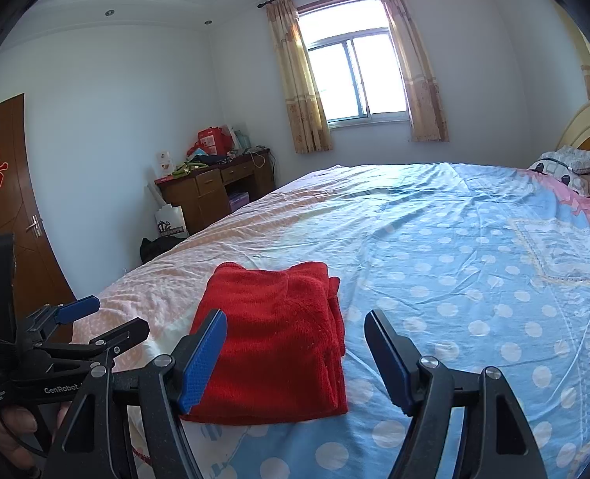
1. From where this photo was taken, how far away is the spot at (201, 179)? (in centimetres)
180.2
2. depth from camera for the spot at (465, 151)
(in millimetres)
1633
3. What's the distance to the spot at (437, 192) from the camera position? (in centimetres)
71.8
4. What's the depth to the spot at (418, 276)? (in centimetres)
34.7
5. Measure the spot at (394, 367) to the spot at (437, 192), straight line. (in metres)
0.816
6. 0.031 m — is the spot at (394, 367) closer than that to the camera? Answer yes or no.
No
